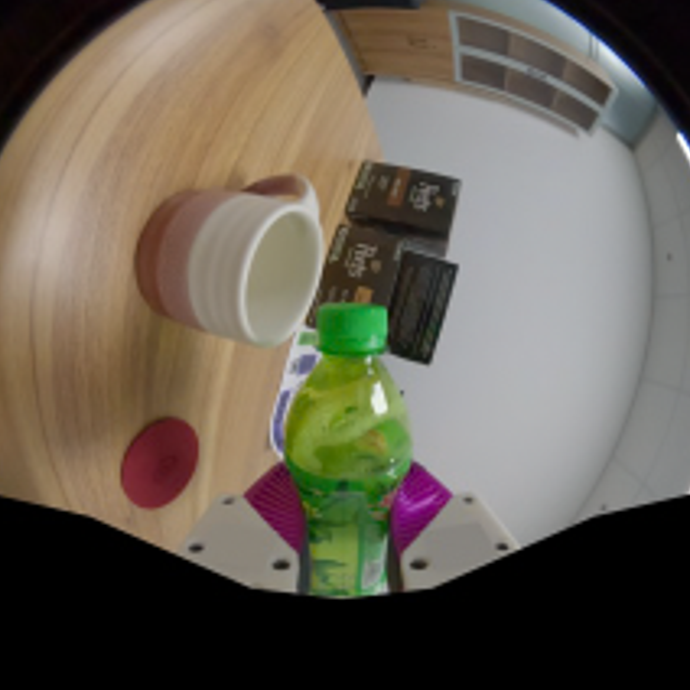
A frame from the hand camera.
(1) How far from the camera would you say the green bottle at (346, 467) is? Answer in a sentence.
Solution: The green bottle at (346, 467) sits about 3.7 inches away.
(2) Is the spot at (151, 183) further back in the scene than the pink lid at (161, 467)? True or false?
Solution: false
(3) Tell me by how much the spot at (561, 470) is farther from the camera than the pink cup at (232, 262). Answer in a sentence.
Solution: Depth difference is 40.3 inches.
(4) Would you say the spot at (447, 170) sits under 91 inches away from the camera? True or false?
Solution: true
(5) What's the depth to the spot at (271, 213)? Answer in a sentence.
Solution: It's roughly 4.2 inches from the lens.
